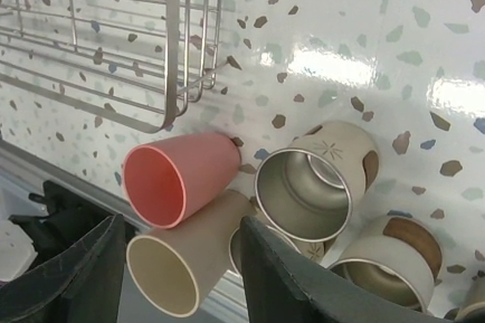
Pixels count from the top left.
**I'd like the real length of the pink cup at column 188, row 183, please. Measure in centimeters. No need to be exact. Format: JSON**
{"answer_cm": 12}

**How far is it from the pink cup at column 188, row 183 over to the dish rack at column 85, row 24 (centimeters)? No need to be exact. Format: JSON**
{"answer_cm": 27}

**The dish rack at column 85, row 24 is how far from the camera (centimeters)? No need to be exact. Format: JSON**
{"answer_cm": 52}

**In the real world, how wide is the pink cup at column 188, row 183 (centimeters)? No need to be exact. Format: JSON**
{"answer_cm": 7}

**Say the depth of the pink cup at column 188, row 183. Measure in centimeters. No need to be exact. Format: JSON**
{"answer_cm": 37}

